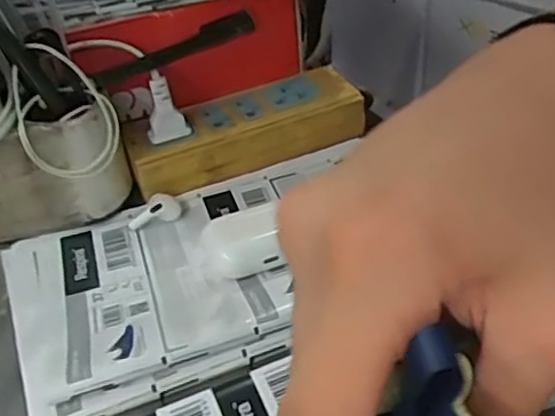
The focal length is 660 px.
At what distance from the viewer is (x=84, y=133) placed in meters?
0.36

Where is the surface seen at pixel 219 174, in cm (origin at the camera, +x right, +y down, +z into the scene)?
(-3.7, -2.1, 41.8)

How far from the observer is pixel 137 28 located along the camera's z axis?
41.3 centimetres

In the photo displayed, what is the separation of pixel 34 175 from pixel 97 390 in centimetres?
13.7

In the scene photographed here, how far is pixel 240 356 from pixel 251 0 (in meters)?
0.23

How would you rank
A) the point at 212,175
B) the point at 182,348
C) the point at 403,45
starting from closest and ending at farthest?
the point at 182,348 < the point at 212,175 < the point at 403,45

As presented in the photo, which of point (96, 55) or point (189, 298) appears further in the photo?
point (96, 55)

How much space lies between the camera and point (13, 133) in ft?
1.18

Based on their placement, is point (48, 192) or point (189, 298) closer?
point (189, 298)

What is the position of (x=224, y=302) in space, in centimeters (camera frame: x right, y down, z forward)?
(-2.6, 4.6, 32.5)

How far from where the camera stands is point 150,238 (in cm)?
38.6

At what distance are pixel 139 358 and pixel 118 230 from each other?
117mm

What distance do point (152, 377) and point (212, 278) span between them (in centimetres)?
6.6

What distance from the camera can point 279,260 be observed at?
34.2 centimetres

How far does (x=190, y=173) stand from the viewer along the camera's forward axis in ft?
1.34

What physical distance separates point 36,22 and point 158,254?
0.507ft

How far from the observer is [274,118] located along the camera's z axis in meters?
0.42

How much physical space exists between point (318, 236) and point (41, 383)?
0.647 feet

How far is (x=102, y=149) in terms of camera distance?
375 mm

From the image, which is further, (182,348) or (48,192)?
(48,192)

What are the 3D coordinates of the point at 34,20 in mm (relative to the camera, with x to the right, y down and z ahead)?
(-141, -110, 389)

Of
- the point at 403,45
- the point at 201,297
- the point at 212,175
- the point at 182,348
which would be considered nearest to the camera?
the point at 182,348

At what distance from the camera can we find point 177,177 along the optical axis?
1.333 feet
